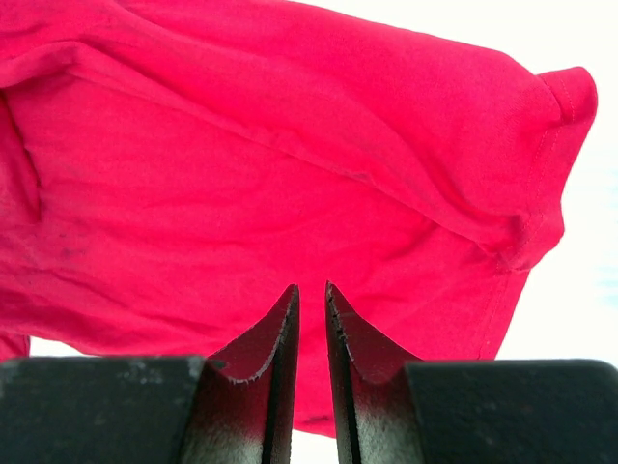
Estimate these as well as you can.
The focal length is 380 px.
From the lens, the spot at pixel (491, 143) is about 21cm away.
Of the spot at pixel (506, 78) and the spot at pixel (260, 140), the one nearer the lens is the spot at pixel (506, 78).
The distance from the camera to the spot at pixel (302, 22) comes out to 23cm.
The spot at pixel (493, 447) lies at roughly 3cm from the camera.
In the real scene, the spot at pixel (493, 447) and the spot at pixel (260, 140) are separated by 25cm, point to point.
